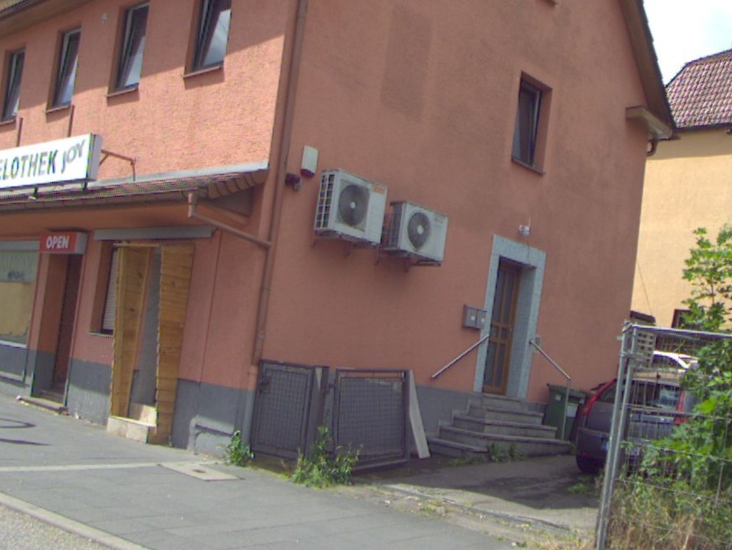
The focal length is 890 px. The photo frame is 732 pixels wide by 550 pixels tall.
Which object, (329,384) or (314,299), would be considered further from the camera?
(314,299)

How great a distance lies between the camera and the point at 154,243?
12484mm

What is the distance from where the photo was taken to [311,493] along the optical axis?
357 inches

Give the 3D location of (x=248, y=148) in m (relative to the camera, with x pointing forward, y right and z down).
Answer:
(11.19, -1.44, -1.48)

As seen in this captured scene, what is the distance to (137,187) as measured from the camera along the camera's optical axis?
12.1 m

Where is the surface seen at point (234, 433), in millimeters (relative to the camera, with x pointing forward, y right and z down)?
(10479, -1551, 1809)

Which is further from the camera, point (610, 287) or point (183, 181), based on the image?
point (610, 287)

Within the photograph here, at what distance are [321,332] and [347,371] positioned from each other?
1273 mm

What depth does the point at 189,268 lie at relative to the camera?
38.0 feet

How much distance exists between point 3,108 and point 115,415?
7.83m

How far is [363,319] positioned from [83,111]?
604 cm

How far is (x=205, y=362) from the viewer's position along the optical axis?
1112cm

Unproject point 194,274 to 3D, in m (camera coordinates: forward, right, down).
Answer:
(11.56, -2.19, 0.01)

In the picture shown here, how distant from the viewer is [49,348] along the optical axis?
14652 millimetres

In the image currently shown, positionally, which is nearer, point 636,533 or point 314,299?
point 636,533

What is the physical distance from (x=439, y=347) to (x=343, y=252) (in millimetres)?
2287

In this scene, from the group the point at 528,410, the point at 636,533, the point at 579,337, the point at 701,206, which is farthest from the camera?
the point at 701,206

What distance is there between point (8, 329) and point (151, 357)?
4.61 m

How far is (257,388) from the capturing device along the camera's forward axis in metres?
10.6

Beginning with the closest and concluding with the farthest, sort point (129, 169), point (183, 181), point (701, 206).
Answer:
point (183, 181) < point (129, 169) < point (701, 206)

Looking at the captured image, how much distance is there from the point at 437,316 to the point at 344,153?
2.75 m

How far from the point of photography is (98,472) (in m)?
8.84

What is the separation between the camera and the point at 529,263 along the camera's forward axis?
47.1 ft
